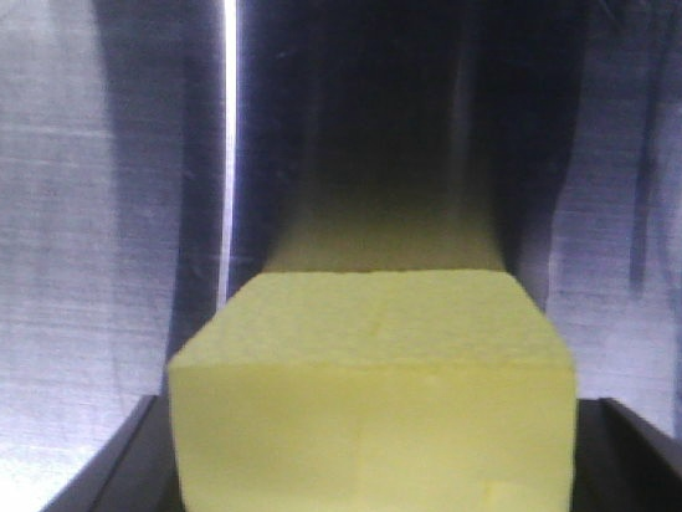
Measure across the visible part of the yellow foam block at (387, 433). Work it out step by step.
True size ≈ 5.1 cm
Edges: (175, 433), (573, 433)
Size in pixels = 573 - 175 = 398 px
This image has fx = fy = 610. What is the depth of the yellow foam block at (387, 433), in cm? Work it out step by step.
Distance = focal length · true size / size in pixels = 610 · 5.1 / 398 = 7.8 cm
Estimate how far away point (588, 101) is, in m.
0.126
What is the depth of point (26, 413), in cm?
15.4
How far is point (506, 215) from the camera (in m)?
0.133
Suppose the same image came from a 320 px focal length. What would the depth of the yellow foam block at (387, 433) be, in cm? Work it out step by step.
Distance = focal length · true size / size in pixels = 320 · 5.1 / 398 = 4.1 cm
